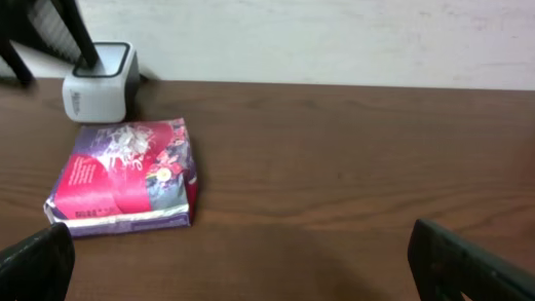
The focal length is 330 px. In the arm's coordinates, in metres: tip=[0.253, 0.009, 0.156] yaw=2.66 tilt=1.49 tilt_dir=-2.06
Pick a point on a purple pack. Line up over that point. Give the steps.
Purple pack: pixel (126, 186)
Spot straight below the gripper: below the picture
Error right in the picture ≈ -0.095 m
Error up in the picture ≈ 0.159 m
Picture right, in the arm's axes = (cos(yaw), sin(yaw)) = (cos(2.66), sin(2.66)) = (-0.886, 0.463)
Picture up, in the arm's axes = (-sin(yaw), cos(yaw)) = (-0.463, -0.886)
Move = error right × picture right + error up × picture up = -0.095 × (-0.886, 0.463) + 0.159 × (-0.463, -0.886) = (0.011, -0.185) m
New position = tip + move = (0.253, 0.009) + (0.011, -0.185) = (0.264, -0.176) m
Distance to move = √(0.011² + (-0.185)²) = 0.185 m
Already lined up (within 0.02 m)? 0.185 ≥ 0.02, so no
